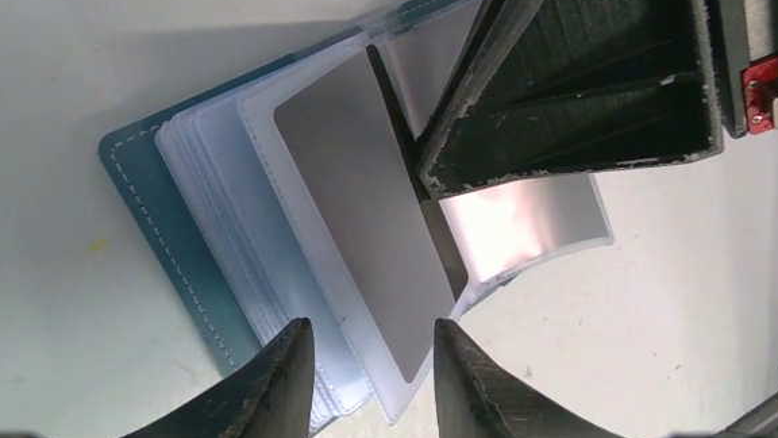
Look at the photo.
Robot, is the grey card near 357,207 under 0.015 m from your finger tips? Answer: No.
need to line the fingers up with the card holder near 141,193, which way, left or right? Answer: Left.
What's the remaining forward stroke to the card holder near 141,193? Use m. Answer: 0.023 m.
